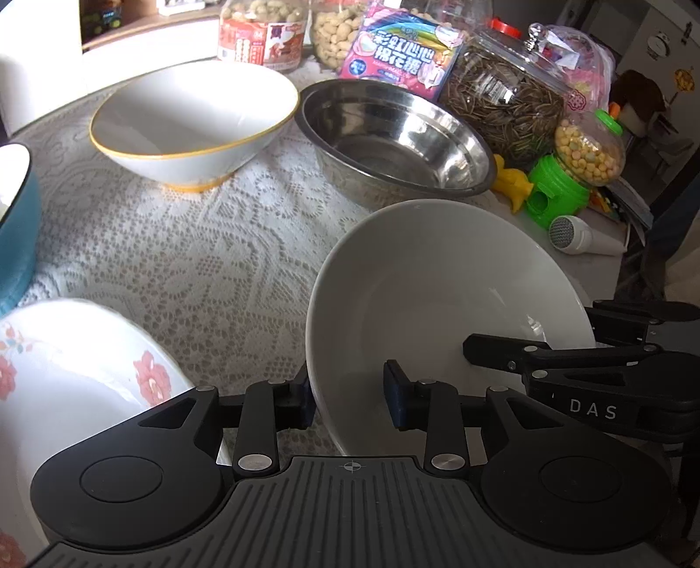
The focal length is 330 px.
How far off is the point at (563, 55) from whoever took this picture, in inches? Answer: 11.1 inches
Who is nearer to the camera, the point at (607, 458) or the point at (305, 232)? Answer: the point at (607, 458)
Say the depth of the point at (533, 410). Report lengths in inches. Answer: 3.0 inches
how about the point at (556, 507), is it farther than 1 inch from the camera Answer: yes
